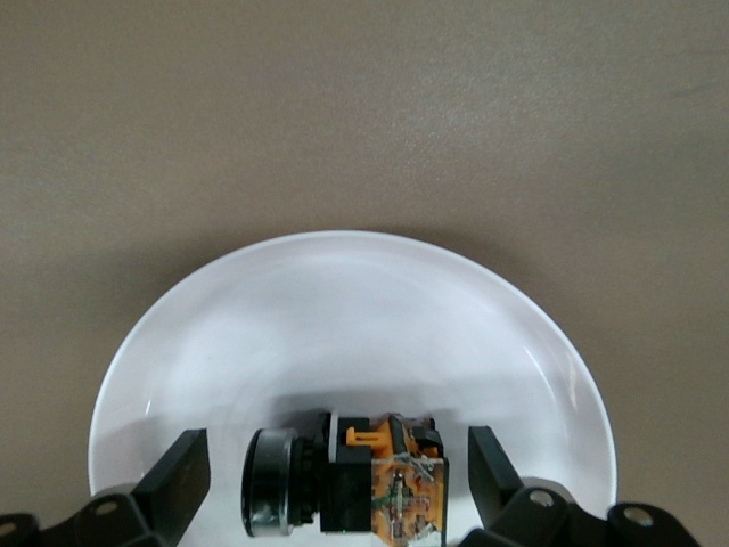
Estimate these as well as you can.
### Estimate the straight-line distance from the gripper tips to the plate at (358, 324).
4.3 cm

